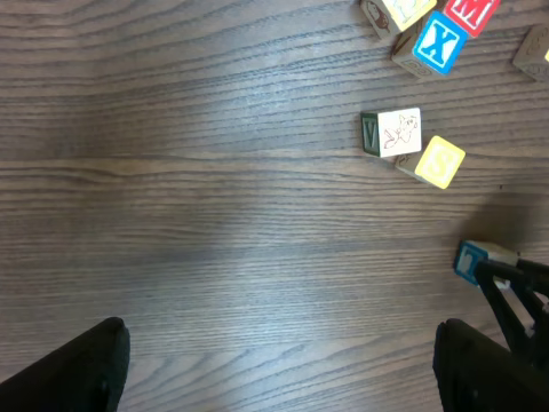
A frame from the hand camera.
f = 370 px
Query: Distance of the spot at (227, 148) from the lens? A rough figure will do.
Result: roughly 26 cm
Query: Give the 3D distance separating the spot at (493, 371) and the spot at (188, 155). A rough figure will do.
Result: roughly 23 cm
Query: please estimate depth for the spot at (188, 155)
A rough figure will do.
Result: roughly 26 cm
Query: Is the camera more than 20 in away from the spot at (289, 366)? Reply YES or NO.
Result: NO
